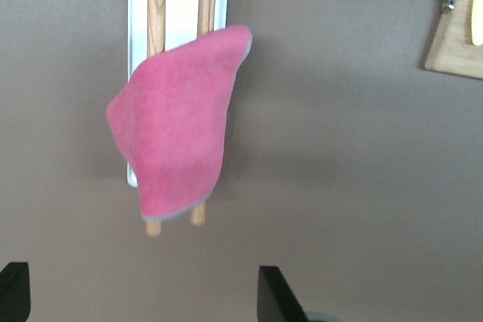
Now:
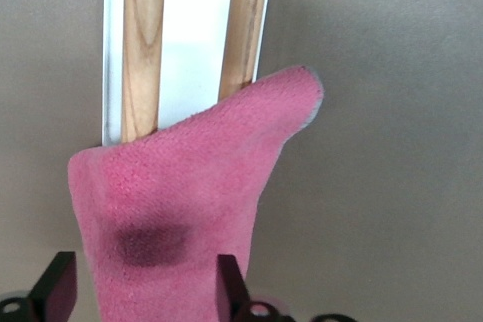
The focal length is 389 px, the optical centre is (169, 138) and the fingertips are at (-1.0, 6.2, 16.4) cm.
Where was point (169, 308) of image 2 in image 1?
[175, 160]
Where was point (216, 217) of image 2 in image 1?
[198, 104]
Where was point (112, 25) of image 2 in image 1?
[133, 18]
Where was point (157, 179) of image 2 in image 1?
[166, 74]
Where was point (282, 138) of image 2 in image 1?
[234, 66]
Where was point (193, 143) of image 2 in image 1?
[183, 55]
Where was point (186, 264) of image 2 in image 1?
[183, 131]
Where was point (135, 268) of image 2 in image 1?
[156, 126]
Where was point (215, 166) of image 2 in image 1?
[195, 72]
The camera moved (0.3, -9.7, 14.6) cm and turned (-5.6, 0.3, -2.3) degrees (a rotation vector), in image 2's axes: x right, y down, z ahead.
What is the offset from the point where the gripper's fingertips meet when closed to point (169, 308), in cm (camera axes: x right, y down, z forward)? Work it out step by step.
Match in image 1: (175, 160)
Lens distortion: small
Without the rotation = (175, 160) rotated by (5.6, -0.3, 2.3) degrees = (173, 122)
Parallax in y = 122 - 308 = -186 px
Pixels from centre = 122 - 138 = -16 px
Depth = (focal length * move down - pixels from centre * move ahead) / parallax = (389 * (-9.7) - (-16) * 14.6) / (-186) = (-3773.3 - (-233.6)) / (-186) = -3539.7 / (-186) = 19.0 cm
Right of the camera = (x - centre x) * depth / focal length = (169 - 169) * 19.0 / 389 = 0.0 cm
Down from the camera = (y - centre y) * depth / focal length = (308 - 138) * 19.0 / 389 = 8.3 cm
From the fingertips = (right, down, depth) - fingertips = (0.0, 8.3, 19.0) - (-1.0, 6.2, 16.4) = (1.0, 2.1, 2.6) cm
Would the fingertips close on that exact spot? no
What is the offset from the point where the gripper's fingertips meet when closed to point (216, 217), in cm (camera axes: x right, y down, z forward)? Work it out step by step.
Match in image 1: (198, 104)
Lens distortion: small
Without the rotation = (198, 104) rotated by (5.6, -0.3, 2.3) degrees = (198, 66)
Parallax in y = 66 - 217 = -151 px
Pixels from centre = 66 - 138 = -72 px
Depth = (focal length * move down - pixels from centre * move ahead) / parallax = (389 * (-9.7) - (-72) * 14.6) / (-151) = (-3773.3 - (-1051.2)) / (-151) = -2722.1 / (-151) = 18.0 cm
Right of the camera = (x - centre x) * depth / focal length = (216 - 169) * 18.0 / 389 = 2.2 cm
Down from the camera = (y - centre y) * depth / focal length = (217 - 138) * 18.0 / 389 = 3.7 cm
From the fingertips = (right, down, depth) - fingertips = (2.2, 3.7, 18.0) - (-1.0, 6.2, 16.4) = (3.2, -2.5, 1.6) cm
Would the fingertips close on that exact spot? no
